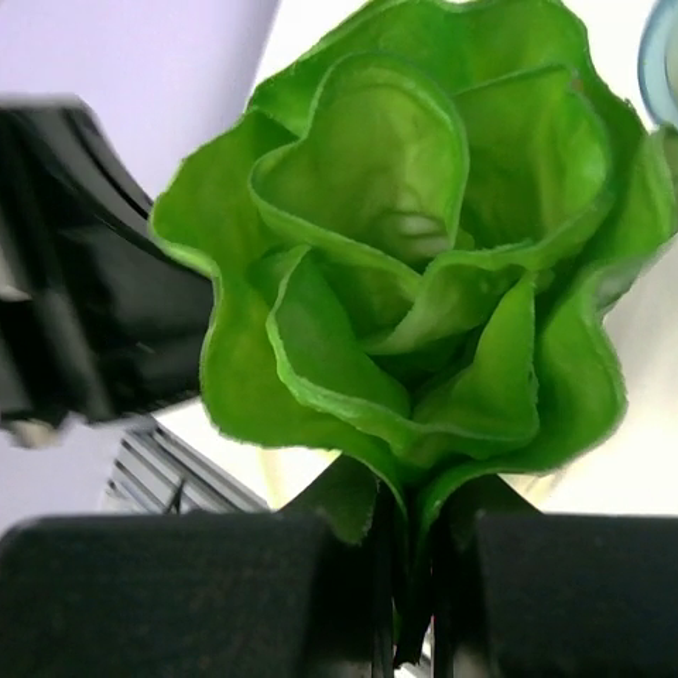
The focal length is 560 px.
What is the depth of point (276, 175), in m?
0.10
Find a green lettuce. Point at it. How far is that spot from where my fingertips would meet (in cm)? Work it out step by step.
Where the fingertips would meet: pixel (412, 417), depth ≈ 14.9 cm
Green lettuce: pixel (424, 212), depth ≈ 11.0 cm
Ahead = object depth − fingertip depth = 11.0 − 14.9 = -3.9 cm
Right of the fingertips ≈ 0.3 cm
Down from the fingertips ≈ -4.6 cm
Straight-line distance = √(ahead² + right² + down²) = √((-3.9)² + 0.3² + (-4.6)²) = 6.0 cm
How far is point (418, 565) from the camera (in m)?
0.09
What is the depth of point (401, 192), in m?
0.11
